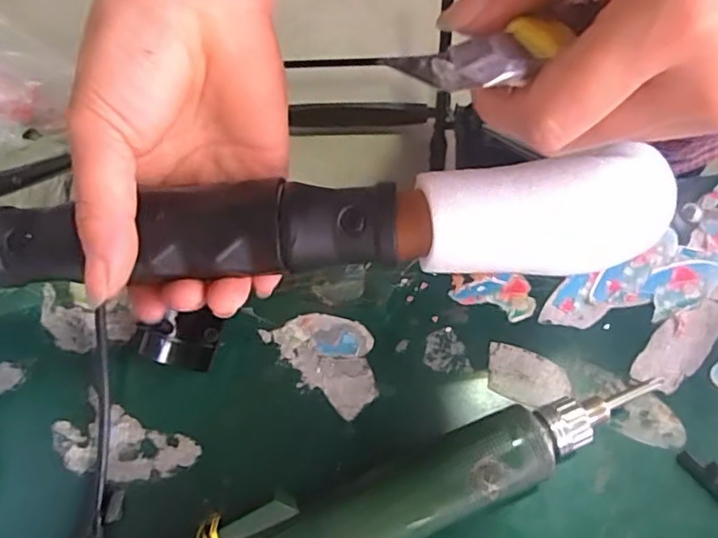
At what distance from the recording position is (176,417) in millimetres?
324

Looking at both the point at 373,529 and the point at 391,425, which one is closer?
the point at 373,529

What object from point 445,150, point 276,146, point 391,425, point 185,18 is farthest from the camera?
point 445,150

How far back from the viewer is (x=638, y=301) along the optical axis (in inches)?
12.85

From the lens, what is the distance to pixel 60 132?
4.074ft

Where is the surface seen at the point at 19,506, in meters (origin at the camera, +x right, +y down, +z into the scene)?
(-0.176, 0.124, 0.314)

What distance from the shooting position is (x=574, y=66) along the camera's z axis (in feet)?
0.566

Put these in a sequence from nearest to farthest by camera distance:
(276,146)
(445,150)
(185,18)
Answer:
(185,18) → (276,146) → (445,150)

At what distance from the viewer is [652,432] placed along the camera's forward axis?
30.3cm

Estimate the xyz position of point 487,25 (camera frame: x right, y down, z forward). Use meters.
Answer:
(0.041, -0.075, 0.197)

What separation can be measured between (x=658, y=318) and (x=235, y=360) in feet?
0.757

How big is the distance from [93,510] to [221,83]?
0.221m

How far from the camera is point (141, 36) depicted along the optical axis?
0.212m

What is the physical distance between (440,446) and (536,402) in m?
0.066

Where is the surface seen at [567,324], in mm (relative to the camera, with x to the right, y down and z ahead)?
(114, 31, 327)

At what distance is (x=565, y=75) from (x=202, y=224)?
140 millimetres

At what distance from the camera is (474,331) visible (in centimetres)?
33.0

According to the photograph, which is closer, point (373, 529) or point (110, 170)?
point (110, 170)

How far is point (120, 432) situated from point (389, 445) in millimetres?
142

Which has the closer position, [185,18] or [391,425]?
[185,18]

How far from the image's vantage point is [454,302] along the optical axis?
33.6cm

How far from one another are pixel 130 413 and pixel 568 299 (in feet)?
0.806

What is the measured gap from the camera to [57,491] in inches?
12.41
